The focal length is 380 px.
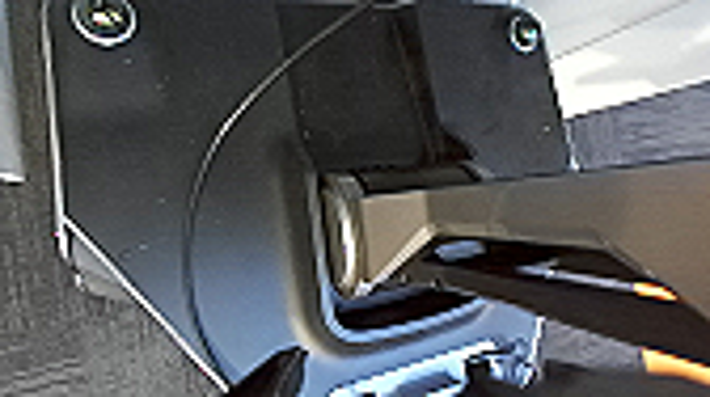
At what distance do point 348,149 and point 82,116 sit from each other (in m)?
0.274

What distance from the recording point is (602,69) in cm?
60.3

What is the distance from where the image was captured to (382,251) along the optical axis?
0.992ft

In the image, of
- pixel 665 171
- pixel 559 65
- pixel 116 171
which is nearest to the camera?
pixel 665 171

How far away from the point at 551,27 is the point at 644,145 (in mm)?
651

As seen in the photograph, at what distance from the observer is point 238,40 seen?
1.365 ft

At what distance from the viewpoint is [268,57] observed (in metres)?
0.425

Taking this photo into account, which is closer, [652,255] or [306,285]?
[652,255]

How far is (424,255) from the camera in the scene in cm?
28.3

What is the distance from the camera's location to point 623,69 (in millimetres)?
575

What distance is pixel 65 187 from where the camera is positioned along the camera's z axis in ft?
1.112

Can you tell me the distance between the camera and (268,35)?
16.90 inches

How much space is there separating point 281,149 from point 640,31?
1.780 feet

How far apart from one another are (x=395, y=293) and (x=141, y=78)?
365 mm

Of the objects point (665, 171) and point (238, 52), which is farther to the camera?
point (238, 52)

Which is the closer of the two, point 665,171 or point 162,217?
point 665,171

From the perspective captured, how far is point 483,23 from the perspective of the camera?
0.550 meters

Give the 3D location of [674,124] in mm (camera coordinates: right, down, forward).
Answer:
(960, -250, 1116)

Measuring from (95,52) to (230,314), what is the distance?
28.3cm

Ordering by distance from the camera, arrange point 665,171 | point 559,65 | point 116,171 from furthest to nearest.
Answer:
point 559,65 > point 116,171 > point 665,171

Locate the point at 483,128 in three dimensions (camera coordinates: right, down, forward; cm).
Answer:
(18.5, -11.0, 52.2)

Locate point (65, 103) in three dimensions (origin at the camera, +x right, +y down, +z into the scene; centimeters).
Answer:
(-26.1, -9.7, 34.7)
